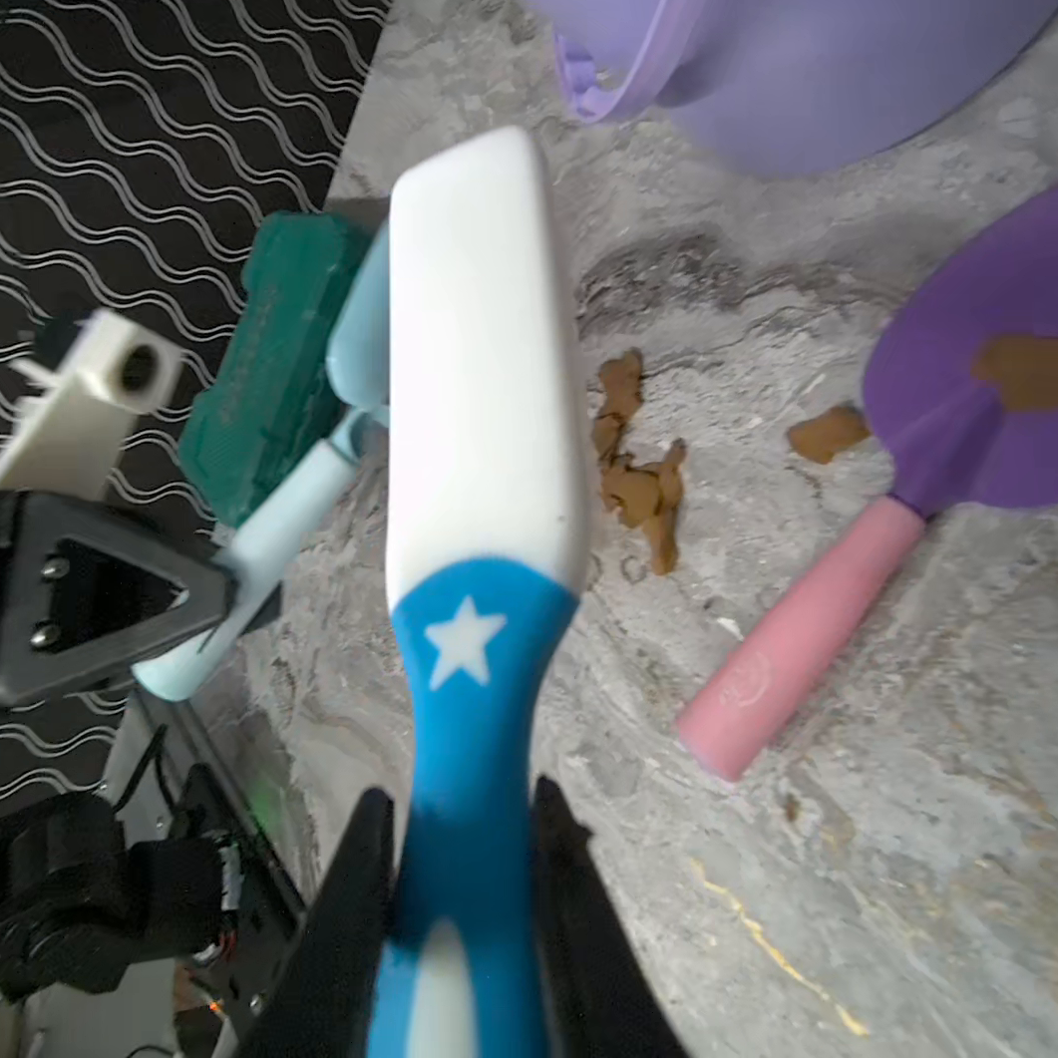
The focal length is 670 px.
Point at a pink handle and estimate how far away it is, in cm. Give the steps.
Position in the image: (774, 669)
Edge pixels: (698, 760), (909, 508)
Span in the image = √((909 - 698)² + (760 - 508)²) = 329 px
True span ≈ 10.2 cm
Depth = focal length · true span / span in the image = 670 · 10.2 / 329 = 20.8 cm
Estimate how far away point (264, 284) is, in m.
0.58
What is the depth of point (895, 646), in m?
0.22
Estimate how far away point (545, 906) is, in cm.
7.1
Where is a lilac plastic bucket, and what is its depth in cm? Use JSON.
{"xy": [794, 0], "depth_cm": 19.7}
